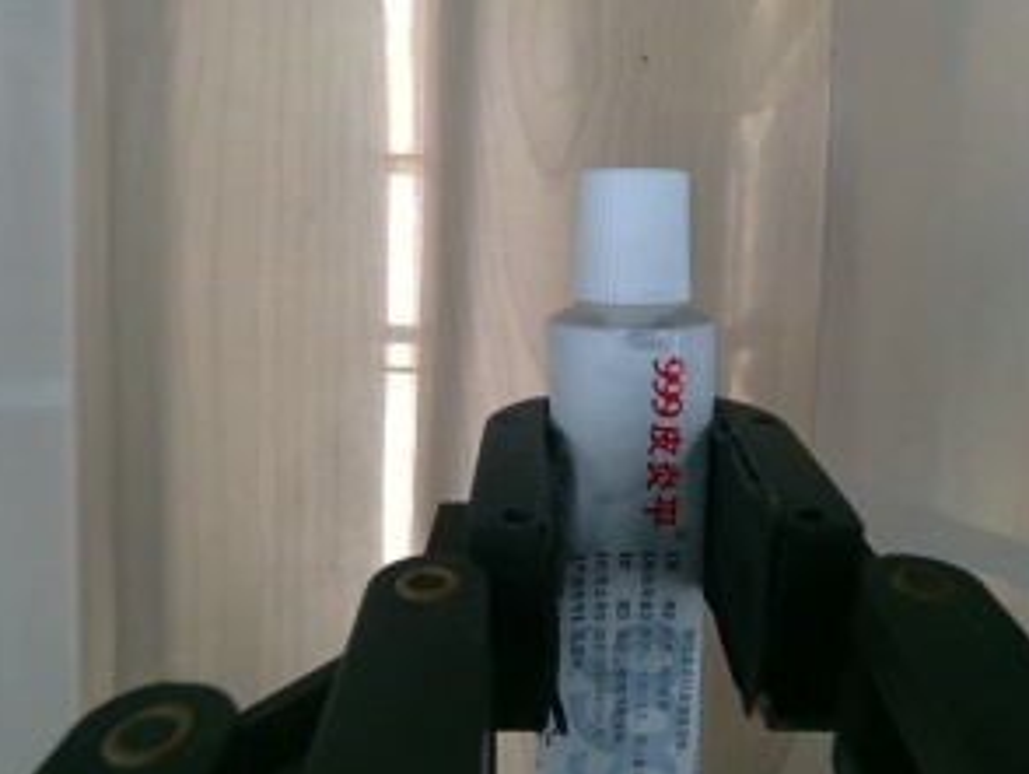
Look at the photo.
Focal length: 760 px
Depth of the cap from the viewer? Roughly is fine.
9 centimetres
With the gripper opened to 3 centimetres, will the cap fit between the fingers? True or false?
true
